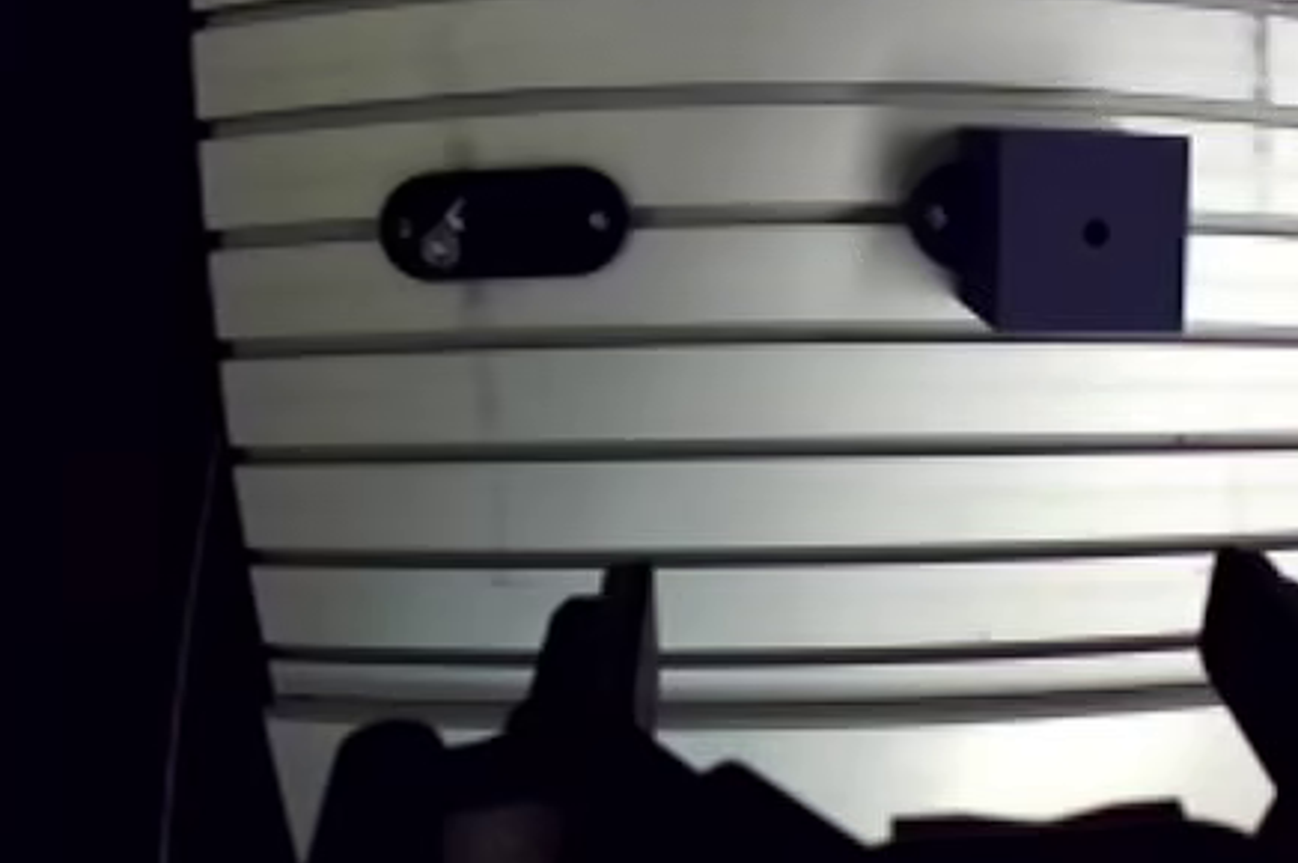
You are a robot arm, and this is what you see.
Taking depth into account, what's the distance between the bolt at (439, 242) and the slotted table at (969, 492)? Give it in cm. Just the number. 25.0
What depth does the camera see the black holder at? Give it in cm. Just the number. 45.3
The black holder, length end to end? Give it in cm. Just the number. 10.6
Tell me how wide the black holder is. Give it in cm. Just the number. 4.6
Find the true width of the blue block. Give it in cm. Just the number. 7.5
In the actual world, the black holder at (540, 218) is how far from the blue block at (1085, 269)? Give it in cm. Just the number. 21.5
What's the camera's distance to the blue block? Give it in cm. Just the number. 40.1
